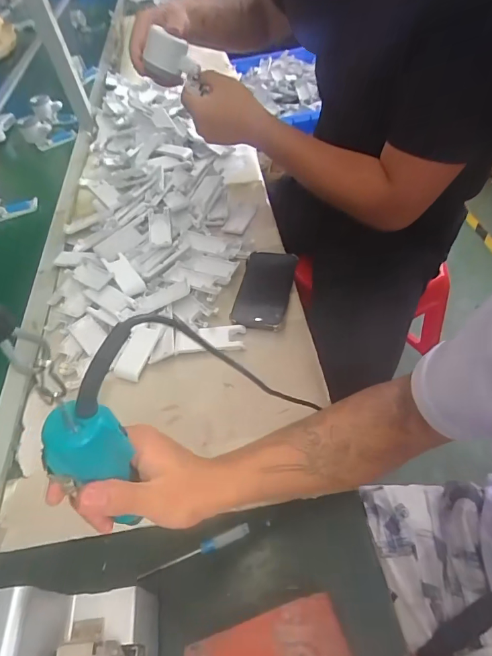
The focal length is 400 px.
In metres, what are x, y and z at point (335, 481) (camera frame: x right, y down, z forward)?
(0.090, 0.153, 0.396)

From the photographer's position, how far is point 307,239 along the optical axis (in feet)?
3.989

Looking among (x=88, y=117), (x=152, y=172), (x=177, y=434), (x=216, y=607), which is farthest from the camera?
(x=88, y=117)

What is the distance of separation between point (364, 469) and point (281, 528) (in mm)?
108

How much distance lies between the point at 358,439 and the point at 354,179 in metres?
0.386

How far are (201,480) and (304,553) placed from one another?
16.0cm

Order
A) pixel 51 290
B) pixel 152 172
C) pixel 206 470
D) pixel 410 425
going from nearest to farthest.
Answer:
pixel 206 470 → pixel 410 425 → pixel 51 290 → pixel 152 172

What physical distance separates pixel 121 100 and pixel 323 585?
1248 mm

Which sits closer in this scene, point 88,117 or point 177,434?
point 177,434

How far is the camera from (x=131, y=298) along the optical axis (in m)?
0.618

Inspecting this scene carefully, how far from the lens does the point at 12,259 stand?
153.6cm

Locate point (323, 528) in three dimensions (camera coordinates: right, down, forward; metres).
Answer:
(0.081, 0.209, 0.413)

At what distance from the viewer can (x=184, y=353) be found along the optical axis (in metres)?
0.563

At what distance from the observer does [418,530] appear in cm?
52.6

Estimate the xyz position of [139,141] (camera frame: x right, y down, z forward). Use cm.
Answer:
(-25.3, -44.5, 94.5)

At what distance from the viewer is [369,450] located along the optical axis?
0.397 metres

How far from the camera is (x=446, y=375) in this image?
0.380 metres

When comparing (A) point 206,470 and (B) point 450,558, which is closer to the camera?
(A) point 206,470

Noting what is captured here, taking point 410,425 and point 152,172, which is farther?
point 152,172

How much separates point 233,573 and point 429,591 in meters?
0.277

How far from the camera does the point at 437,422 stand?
389 millimetres

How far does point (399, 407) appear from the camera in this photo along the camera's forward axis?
1.351ft

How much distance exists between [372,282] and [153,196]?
50.3 centimetres
